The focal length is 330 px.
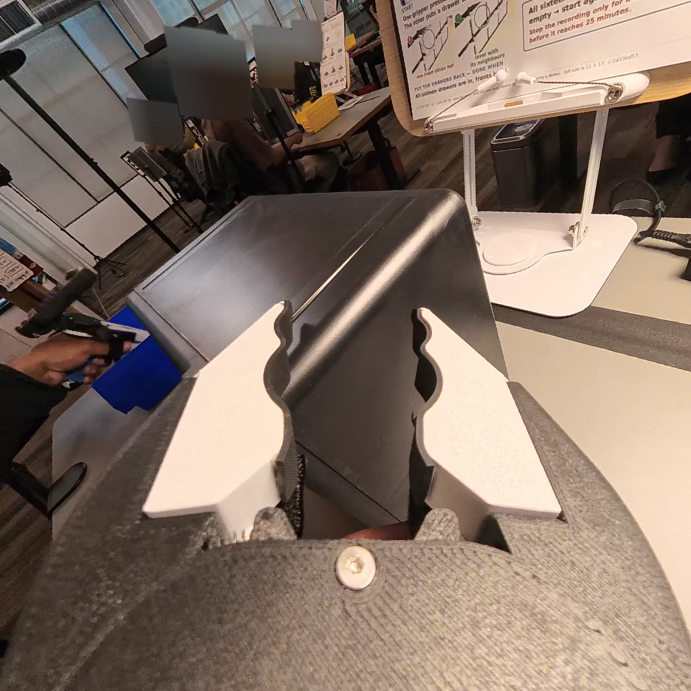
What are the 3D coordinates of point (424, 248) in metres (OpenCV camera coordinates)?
(0.039, -0.049, 0.162)

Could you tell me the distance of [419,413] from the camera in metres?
0.199

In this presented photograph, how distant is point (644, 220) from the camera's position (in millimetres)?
360

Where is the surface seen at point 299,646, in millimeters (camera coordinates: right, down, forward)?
(-6, 39, 44)

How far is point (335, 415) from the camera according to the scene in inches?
6.04

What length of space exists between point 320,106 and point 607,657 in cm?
299.6

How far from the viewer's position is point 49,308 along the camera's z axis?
0.520 meters

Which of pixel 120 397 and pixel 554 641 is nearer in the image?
pixel 554 641

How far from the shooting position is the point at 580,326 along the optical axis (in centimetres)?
31.9

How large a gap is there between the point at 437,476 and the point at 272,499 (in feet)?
0.117

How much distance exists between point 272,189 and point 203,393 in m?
2.471

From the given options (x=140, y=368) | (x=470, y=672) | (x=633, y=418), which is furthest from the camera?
(x=140, y=368)

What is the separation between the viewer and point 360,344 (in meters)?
0.151

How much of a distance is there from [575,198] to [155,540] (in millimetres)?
2177

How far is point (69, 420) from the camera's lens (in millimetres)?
714

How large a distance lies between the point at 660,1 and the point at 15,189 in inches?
292.41

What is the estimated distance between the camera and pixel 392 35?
1.230ft

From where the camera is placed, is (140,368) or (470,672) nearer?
(470,672)

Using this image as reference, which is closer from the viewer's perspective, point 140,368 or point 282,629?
point 282,629

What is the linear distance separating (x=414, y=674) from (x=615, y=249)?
443 millimetres

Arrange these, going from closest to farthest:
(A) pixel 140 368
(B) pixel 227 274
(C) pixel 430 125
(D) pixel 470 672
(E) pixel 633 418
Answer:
1. (D) pixel 470 672
2. (B) pixel 227 274
3. (E) pixel 633 418
4. (C) pixel 430 125
5. (A) pixel 140 368

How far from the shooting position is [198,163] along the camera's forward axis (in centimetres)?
216.3

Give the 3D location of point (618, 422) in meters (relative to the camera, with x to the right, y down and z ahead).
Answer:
(0.215, 0.060, 0.255)
